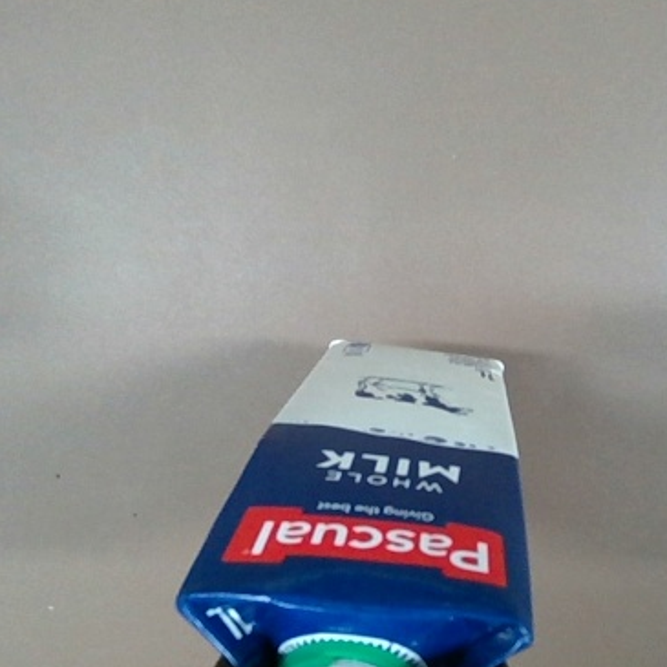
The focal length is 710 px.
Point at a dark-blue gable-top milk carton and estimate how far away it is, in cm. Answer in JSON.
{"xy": [359, 582], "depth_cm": 13.0}
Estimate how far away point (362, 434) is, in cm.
19.4
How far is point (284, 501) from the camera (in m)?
0.154
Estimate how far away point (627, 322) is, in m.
0.389
